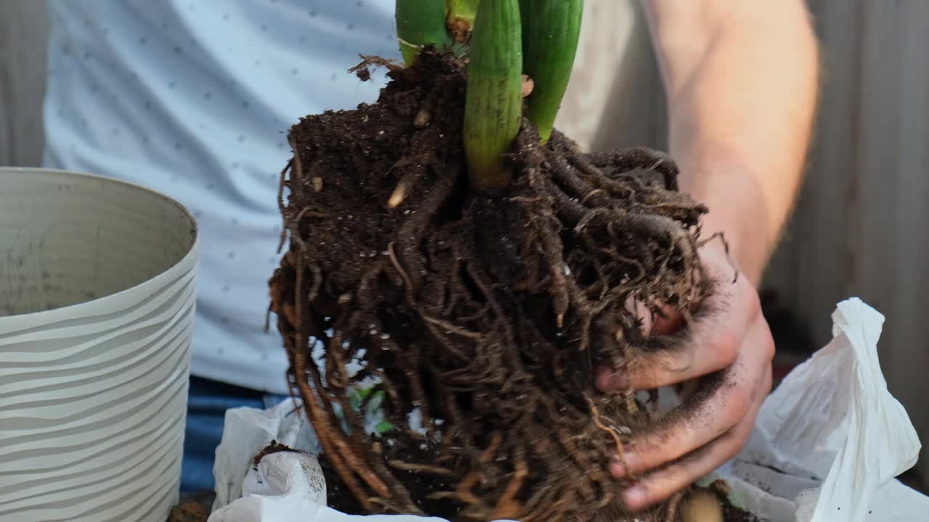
I'd like the distance from the camera to the clump of dirt @ 471,304. Use meters. Leave out the unit.
Answer:
0.622
If I'm looking through this camera, how far away is pixel 394,217, in meters? Leave out the unit.
Answer:
0.633
How far away from the viewer does pixel 599,277 sit, in meters? Leave out the unit.
Answer:
0.626
Between the clump of dirt @ 471,304 and pixel 394,217, how far is it, in meters? Leave out the unit.
Answer:
0.061
Give me the range from the camera to pixel 409,366. Use meters. Leave out the unit.
Answer:
0.634
What is the true 3D distance from pixel 599,277 to pixel 409,366, in meters? Leave out the unit.
Answer:
0.109
What's the camera depth reading for pixel 110,209, in meters? Leave out the unit.
Answer:
0.714
